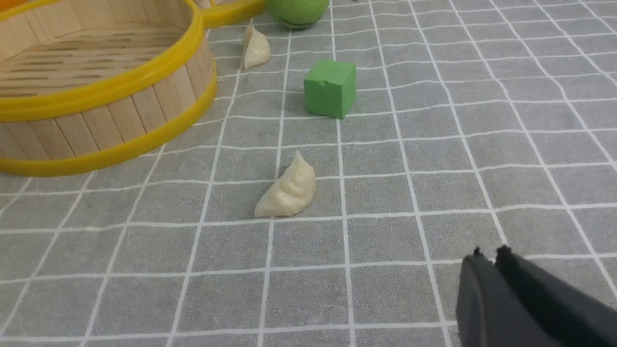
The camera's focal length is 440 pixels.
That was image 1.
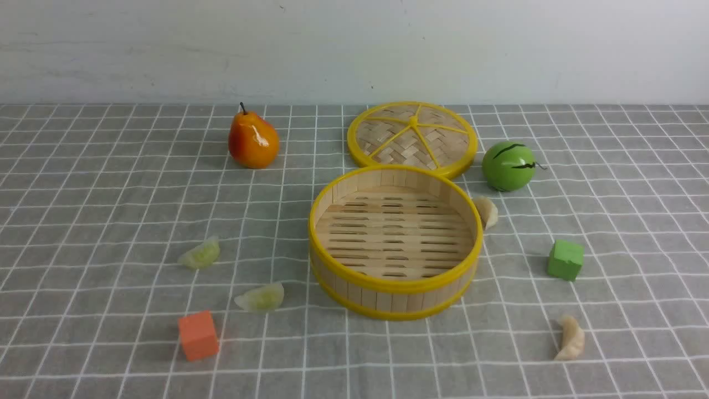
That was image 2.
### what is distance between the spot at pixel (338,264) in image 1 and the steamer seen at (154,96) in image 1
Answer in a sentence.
Measured in 3D, the distance from the spot at pixel (338,264) in image 1 to the steamer seen at (154,96) in image 1 is 0.198 meters.

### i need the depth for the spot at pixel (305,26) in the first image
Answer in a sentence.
Measured from the camera, the spot at pixel (305,26) in the first image is 0.499 meters away.

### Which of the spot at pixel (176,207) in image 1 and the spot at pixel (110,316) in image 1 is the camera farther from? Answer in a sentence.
Comparing the spot at pixel (176,207) in image 1 with the spot at pixel (110,316) in image 1, the object at greater depth is the spot at pixel (176,207) in image 1.

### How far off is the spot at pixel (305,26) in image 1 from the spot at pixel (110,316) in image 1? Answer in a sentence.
The direct distance between the spot at pixel (110,316) in image 1 and the spot at pixel (305,26) in image 1 works out to 0.370 meters.

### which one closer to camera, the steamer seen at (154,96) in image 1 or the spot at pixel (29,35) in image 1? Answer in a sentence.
Of the two, the steamer seen at (154,96) in image 1 and the spot at pixel (29,35) in image 1, the one nearest the camera is the steamer seen at (154,96) in image 1.

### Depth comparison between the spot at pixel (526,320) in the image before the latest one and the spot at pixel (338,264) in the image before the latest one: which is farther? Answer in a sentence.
Depth comparison of the spot at pixel (526,320) in the image before the latest one and the spot at pixel (338,264) in the image before the latest one: the farther is the spot at pixel (338,264) in the image before the latest one.

